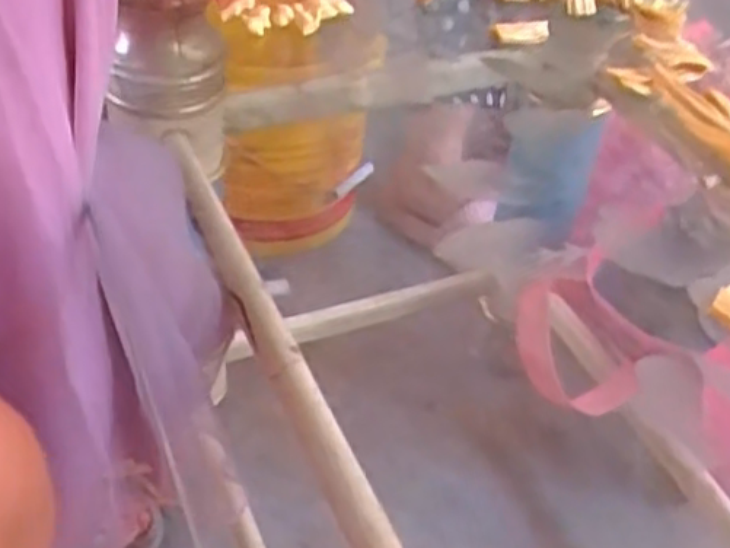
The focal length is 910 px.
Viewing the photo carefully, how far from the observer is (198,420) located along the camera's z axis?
513 millimetres

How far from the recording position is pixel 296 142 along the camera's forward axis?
3.233 ft

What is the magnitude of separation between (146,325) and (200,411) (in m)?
0.081

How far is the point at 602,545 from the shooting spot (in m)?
0.801

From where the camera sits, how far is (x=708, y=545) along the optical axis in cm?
78.4

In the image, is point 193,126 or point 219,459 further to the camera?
point 193,126

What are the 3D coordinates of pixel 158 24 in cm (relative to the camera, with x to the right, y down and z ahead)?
(-12.3, -14.8, 54.5)

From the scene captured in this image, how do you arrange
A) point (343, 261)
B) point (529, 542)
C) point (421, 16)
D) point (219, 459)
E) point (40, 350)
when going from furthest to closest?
1. point (343, 261)
2. point (529, 542)
3. point (421, 16)
4. point (219, 459)
5. point (40, 350)

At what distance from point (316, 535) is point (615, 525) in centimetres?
26.6

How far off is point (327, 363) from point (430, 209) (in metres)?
0.338

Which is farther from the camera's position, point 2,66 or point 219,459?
point 219,459

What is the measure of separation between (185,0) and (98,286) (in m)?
0.215

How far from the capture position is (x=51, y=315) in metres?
0.367

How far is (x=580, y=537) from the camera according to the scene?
80.9 cm

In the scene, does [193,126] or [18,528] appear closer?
[18,528]

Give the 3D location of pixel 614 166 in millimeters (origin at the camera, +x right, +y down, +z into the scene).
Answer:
(282, -121, 1033)

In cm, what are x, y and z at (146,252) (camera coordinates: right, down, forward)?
(-10.3, -1.0, 43.3)

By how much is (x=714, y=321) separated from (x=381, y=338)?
20.00 inches

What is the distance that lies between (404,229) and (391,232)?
1.6cm

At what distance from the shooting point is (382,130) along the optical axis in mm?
1051

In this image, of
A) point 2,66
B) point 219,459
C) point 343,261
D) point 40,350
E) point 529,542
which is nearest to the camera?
point 2,66

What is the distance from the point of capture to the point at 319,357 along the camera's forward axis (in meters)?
0.813

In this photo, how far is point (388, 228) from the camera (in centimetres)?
110.1
